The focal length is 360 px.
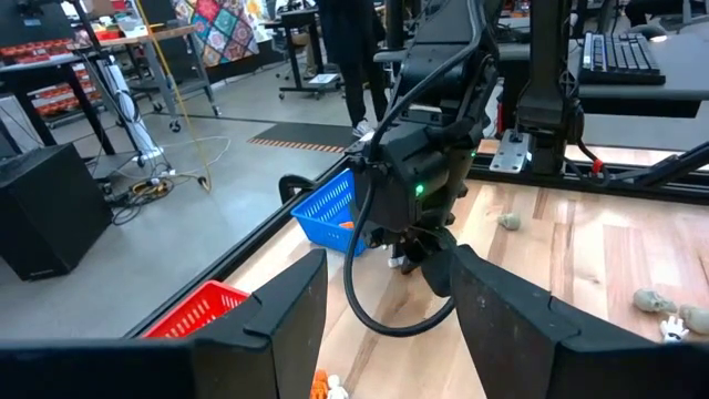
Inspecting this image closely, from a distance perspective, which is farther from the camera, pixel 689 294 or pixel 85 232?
pixel 85 232

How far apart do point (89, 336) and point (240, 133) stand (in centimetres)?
242.0

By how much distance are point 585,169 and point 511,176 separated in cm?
11.4

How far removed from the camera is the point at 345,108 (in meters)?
3.818

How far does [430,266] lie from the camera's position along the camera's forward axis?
35.9 cm

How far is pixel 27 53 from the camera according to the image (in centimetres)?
248.6

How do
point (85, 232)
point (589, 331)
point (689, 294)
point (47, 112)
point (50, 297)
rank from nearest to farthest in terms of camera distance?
point (589, 331) < point (689, 294) < point (50, 297) < point (85, 232) < point (47, 112)

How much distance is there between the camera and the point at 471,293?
9.0cm

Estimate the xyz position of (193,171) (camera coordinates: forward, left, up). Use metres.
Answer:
(2.994, 1.377, 0.264)

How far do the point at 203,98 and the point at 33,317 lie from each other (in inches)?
152.44

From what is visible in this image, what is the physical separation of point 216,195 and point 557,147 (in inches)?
94.98

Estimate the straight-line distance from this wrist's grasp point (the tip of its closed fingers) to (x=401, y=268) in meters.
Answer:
0.354

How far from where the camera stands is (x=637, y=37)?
1004 millimetres

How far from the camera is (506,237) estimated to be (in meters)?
0.491

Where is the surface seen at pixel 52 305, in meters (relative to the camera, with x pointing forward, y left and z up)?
(1.793, 1.542, -0.518)

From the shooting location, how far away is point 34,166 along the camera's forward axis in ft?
6.205

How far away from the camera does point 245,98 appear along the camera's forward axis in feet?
15.667

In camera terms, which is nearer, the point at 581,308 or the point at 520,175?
the point at 581,308

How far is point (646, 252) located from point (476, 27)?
360 millimetres

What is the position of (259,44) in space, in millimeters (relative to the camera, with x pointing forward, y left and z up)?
(5602, 1536, 2476)

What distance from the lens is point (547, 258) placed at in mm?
448

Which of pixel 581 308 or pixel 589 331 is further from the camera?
pixel 581 308

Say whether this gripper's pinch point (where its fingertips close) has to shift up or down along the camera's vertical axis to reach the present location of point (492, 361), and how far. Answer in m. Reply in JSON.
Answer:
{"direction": "down", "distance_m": 0.017}

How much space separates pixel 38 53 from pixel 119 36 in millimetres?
1160

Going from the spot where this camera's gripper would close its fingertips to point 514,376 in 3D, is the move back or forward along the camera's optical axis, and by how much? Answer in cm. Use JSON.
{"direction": "back", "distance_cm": 3.8}

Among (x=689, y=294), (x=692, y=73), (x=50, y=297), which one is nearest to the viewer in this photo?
(x=689, y=294)

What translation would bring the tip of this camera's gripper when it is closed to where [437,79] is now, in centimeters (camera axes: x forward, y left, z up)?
(16.7, -5.1, 11.4)
